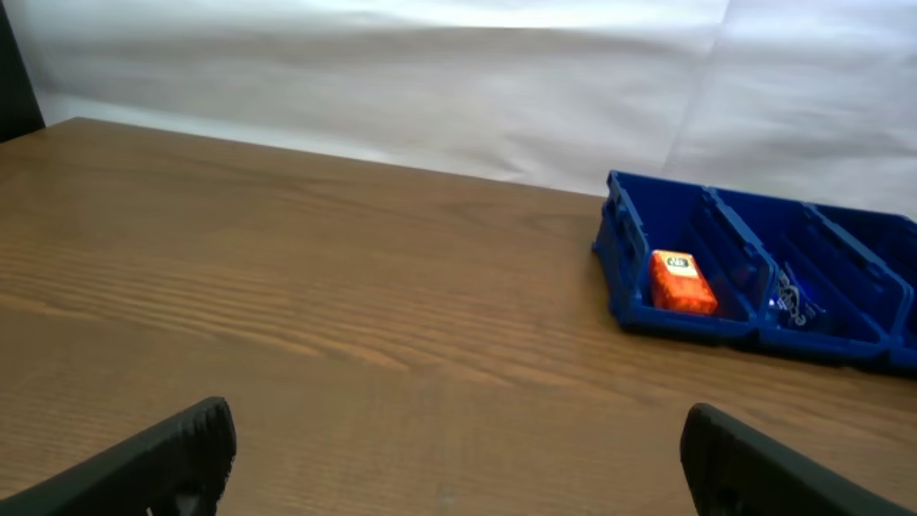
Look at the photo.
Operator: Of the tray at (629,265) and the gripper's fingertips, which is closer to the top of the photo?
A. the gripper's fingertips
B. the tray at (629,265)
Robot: B
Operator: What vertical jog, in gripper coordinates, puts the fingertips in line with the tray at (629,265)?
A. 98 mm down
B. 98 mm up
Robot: A
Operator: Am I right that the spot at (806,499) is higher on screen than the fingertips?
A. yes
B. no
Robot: B
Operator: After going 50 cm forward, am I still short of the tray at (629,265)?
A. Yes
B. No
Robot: B
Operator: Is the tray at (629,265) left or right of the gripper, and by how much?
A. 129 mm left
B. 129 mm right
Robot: B
